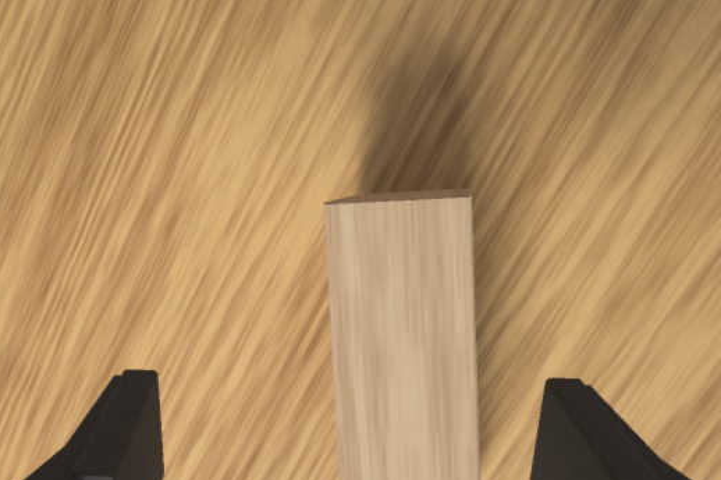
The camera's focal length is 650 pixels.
how far in front of the tool tip is the block, along the approach
Round it. Write numbers in words.
three centimetres
Give the lateral move that would center the gripper on the surface at <227, 42>. Round it. Write numbers in words.
left three centimetres
What movement along the gripper's own three axes takes its tips to the surface at <291, 45>? Round it. Write numbers in words.
left one centimetre, up seven centimetres, forward eleven centimetres
Is the surface at <460, 61> left or right of the gripper, and by how much? Round it. Write numbers in words.
right four centimetres
For alignment with the block, is a rightward move of the end effector required? Yes or no?
yes
Using the camera on the wrist, should the hand be nudged up or down to point right at the surface at <460, 61>?
up
